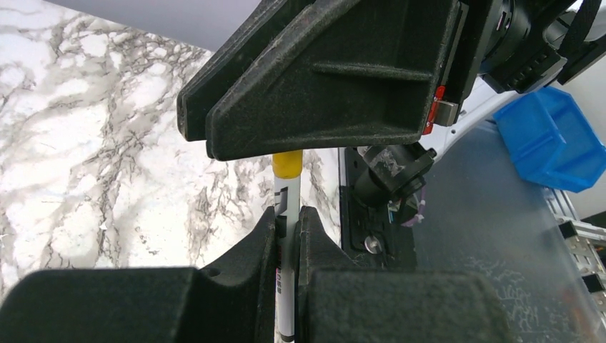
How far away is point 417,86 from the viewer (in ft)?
0.361

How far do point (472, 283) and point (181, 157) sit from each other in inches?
18.17

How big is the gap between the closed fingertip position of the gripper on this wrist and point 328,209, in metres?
0.342

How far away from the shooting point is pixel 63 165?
38.7cm

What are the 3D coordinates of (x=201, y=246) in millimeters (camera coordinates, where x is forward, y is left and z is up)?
(390, 132, -90)

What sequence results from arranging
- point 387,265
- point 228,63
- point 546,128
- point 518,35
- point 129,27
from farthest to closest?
point 546,128
point 129,27
point 387,265
point 518,35
point 228,63

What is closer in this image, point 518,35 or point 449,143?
point 518,35

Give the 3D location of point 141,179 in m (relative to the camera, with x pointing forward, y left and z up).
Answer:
(0.411, 0.220, -0.005)

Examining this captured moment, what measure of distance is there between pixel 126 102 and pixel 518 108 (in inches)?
32.03

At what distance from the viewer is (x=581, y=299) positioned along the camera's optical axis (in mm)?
563

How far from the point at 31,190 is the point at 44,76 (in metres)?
0.189

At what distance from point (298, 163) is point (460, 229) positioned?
53.2cm

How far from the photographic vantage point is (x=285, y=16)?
0.095 m

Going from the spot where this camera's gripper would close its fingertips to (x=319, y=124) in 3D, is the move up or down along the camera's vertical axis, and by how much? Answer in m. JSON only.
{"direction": "up", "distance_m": 0.034}

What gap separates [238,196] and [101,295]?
42.1 cm

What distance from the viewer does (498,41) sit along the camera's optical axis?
172 millimetres

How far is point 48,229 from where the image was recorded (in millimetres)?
344

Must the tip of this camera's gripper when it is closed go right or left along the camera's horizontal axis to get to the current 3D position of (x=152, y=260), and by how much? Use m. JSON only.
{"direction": "left", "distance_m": 0.174}

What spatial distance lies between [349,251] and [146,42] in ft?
1.639

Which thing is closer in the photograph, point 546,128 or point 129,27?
point 129,27

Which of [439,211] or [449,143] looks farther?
[439,211]

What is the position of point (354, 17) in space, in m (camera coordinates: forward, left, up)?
(0.092, -0.015, 0.047)

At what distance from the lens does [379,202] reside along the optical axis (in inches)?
18.99

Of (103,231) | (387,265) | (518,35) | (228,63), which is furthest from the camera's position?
(387,265)

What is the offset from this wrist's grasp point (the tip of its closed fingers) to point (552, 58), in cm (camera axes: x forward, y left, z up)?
(4.9, -16.7, 9.4)

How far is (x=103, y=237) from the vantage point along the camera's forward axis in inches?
14.12

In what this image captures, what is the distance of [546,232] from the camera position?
63.1cm
